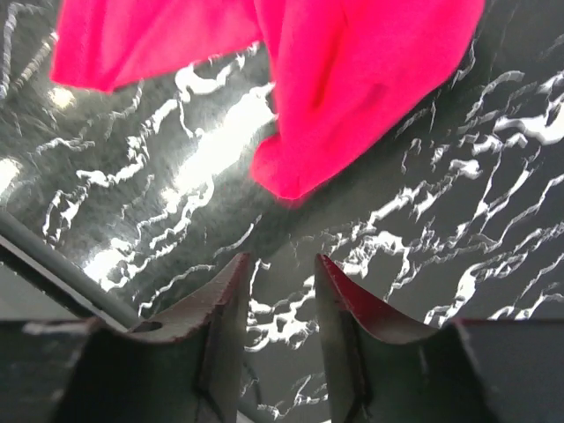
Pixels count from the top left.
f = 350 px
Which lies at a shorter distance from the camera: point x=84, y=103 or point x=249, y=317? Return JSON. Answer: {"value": "point x=84, y=103"}
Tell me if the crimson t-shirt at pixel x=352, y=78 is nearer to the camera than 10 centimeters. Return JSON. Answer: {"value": false}
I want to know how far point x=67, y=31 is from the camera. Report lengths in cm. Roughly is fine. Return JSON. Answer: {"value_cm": 20}
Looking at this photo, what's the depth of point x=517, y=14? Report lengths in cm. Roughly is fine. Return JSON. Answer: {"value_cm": 20}
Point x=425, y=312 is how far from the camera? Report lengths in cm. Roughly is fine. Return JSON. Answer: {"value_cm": 30}
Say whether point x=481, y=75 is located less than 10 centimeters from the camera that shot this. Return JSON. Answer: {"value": false}
